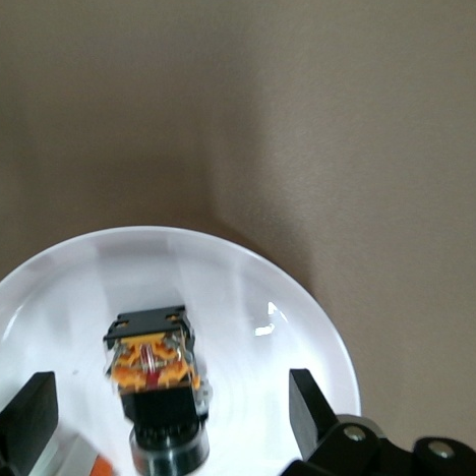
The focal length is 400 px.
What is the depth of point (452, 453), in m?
0.092
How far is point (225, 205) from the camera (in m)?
0.176
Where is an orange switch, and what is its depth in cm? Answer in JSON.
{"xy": [153, 362], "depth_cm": 15.7}
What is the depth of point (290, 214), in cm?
17.6
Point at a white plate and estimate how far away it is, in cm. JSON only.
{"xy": [55, 293], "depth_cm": 17.9}
